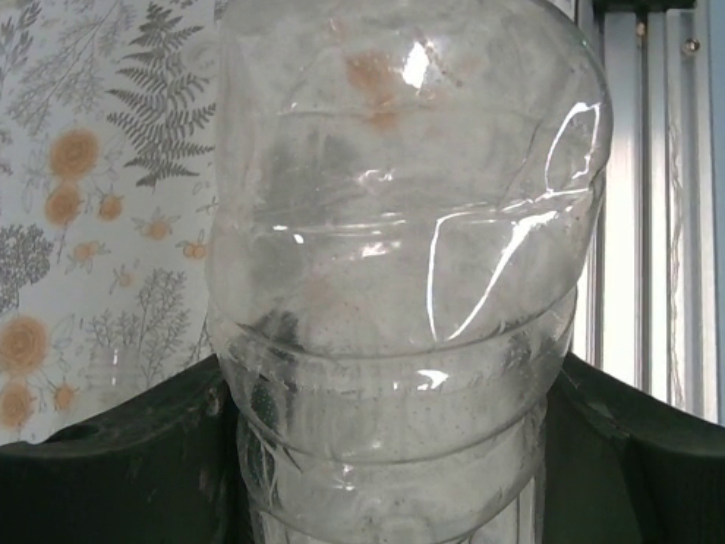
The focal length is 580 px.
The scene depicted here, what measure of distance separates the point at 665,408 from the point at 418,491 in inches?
1.64

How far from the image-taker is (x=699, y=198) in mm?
363

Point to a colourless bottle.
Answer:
(402, 239)

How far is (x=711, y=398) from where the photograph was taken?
340mm

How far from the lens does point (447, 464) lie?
0.235 ft

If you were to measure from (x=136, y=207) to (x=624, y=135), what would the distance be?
1.157 ft

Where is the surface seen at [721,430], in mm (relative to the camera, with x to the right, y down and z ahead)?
(50, 22, 78)

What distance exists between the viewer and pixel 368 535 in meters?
0.07

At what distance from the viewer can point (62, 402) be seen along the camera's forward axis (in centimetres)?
41.2

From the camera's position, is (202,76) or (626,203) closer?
(626,203)

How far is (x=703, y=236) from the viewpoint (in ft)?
1.17

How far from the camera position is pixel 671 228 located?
36.2 cm

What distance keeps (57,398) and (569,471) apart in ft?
1.34

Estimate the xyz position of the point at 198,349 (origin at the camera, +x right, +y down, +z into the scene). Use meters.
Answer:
(-0.112, 0.053, 0.403)

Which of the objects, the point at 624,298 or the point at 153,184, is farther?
the point at 153,184

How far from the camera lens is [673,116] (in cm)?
37.5

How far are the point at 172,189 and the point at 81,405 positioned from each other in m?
0.16

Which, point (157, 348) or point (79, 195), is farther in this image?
point (79, 195)

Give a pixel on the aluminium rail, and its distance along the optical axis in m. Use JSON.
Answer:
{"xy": [665, 195], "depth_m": 0.367}
